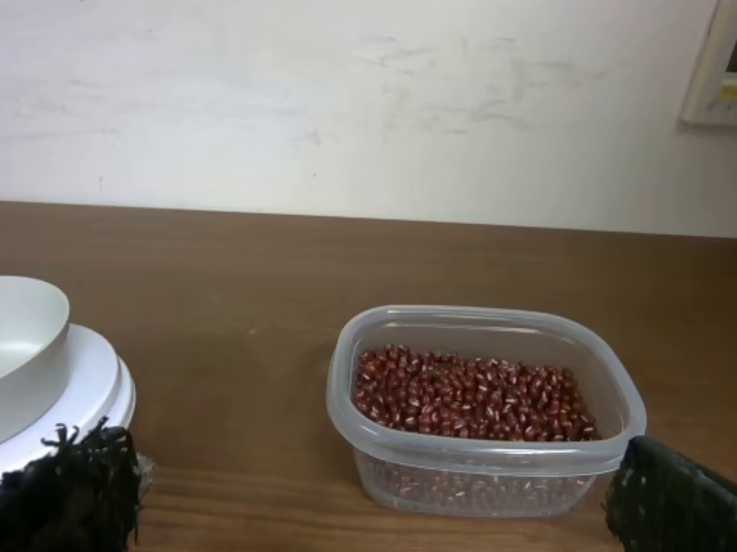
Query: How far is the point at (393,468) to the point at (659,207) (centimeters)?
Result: I'd say 54.9 centimeters.
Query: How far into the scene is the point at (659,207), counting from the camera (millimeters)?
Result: Roughly 616 millimeters from the viewpoint.
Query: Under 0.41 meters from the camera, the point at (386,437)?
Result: yes
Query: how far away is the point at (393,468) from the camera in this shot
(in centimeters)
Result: Approximately 23.8 centimeters.
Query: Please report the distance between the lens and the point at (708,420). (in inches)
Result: I'd say 13.5 inches.
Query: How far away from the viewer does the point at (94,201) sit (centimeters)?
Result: 63.5 centimeters or so.
